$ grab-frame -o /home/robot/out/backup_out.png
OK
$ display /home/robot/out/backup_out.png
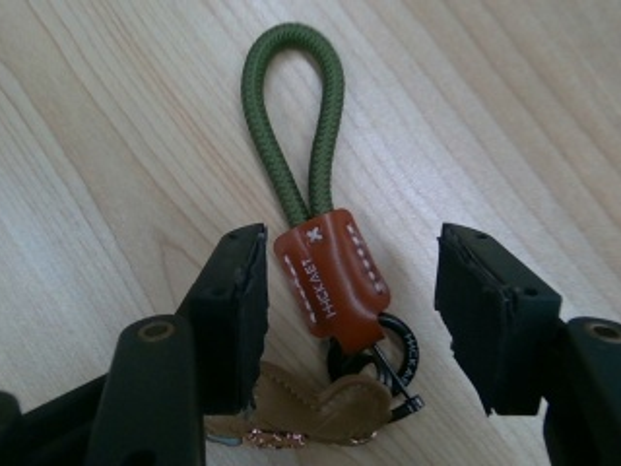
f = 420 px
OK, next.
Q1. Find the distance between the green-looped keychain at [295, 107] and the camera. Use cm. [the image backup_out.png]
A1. 13.9 centimetres

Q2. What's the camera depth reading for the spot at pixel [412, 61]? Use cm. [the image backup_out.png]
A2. 13.9 centimetres

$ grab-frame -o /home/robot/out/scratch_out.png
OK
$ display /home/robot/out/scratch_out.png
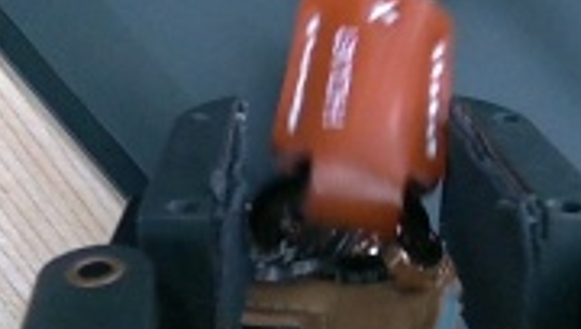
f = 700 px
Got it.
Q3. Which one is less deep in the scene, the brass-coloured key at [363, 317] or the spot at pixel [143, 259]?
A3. The spot at pixel [143, 259]

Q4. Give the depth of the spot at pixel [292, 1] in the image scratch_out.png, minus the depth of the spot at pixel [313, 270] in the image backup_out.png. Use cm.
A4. 2.6 centimetres

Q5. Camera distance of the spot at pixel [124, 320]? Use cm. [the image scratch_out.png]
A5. 6.4 centimetres

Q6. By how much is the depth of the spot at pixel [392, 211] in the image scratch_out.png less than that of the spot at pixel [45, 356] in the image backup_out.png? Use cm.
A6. 4.2 centimetres

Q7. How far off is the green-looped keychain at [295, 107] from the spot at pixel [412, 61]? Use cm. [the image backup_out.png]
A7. 4.2 centimetres

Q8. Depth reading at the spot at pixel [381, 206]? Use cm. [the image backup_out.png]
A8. 13.5 centimetres

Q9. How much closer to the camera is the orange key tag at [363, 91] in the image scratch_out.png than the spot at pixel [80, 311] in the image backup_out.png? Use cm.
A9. 4.4 centimetres

